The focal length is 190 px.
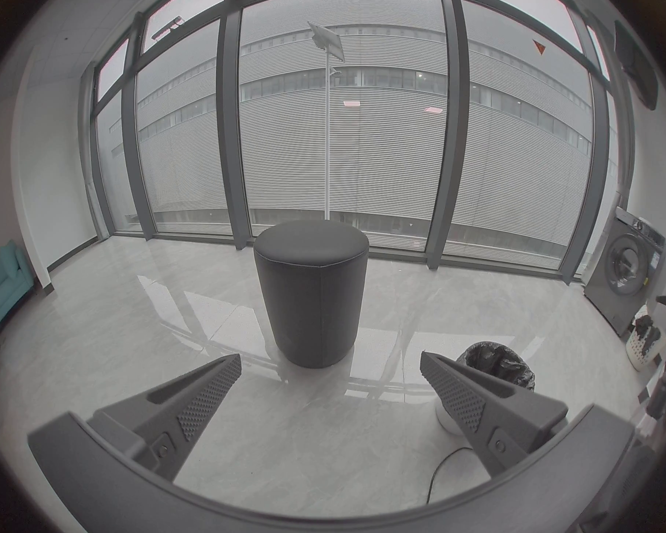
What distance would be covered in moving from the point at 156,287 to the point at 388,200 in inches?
66.13

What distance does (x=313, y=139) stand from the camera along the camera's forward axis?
1.08 m

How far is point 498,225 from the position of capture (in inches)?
43.67

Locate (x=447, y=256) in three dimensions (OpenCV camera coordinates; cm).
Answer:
(86.6, -7.1, 130.1)

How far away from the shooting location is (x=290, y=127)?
1.06m

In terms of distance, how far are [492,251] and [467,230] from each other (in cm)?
31.3

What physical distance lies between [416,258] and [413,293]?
0.39 m

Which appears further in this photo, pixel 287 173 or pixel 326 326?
pixel 287 173

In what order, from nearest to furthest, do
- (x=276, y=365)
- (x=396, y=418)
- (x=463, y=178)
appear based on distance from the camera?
(x=396, y=418) < (x=276, y=365) < (x=463, y=178)

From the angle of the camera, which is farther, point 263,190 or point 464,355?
point 263,190

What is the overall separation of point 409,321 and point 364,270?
1.683 ft

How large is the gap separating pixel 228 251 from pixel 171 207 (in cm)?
93.7

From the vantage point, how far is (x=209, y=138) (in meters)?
1.14

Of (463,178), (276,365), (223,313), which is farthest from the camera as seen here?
(463,178)

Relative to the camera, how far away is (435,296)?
988mm

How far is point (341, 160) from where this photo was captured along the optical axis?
1.13m

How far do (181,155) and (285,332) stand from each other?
5.947ft

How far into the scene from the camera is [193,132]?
3.685 feet

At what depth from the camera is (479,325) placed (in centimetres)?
78.8

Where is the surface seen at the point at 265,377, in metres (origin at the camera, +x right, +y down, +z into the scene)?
(-0.239, 0.396, 0.596)

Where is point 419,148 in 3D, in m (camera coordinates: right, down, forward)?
(0.541, -0.727, 0.999)

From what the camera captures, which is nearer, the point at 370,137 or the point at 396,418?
the point at 396,418

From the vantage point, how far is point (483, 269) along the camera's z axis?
123.2 cm
